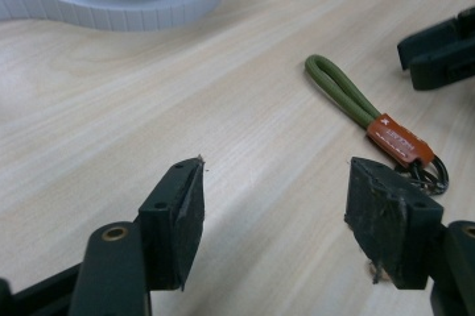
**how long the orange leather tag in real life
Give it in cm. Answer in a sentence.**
Tip to tip, the orange leather tag measures about 3.9 centimetres.

